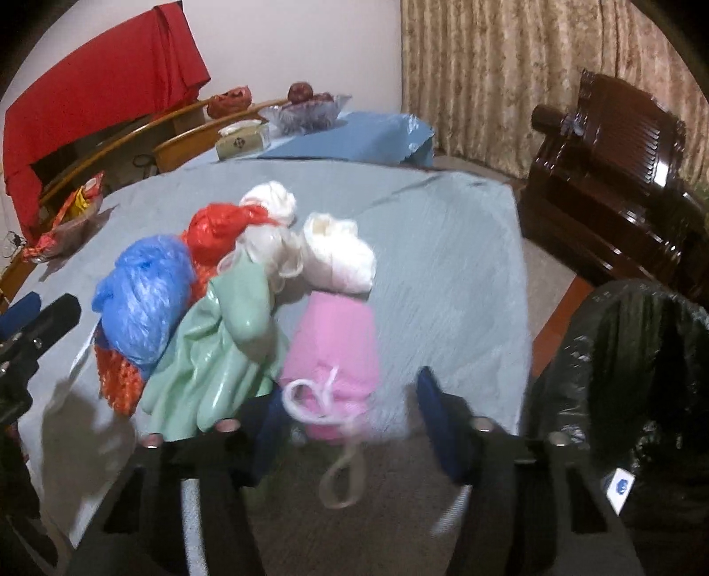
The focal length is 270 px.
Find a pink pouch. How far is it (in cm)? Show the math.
Pixel: (333, 343)
Opposite edges: (288, 353), (377, 383)
Apparent size = √((377 − 288)² + (383 − 353)²) = 94 px
Real size ≈ 4.2 cm
Depth = focal length × real size / apparent size = 270 × 4.2 / 94 = 12.1 cm
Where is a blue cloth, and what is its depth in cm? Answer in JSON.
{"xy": [363, 137], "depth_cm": 54.3}
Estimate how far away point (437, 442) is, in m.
0.085
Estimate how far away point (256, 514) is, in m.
0.093
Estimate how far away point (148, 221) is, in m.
0.347
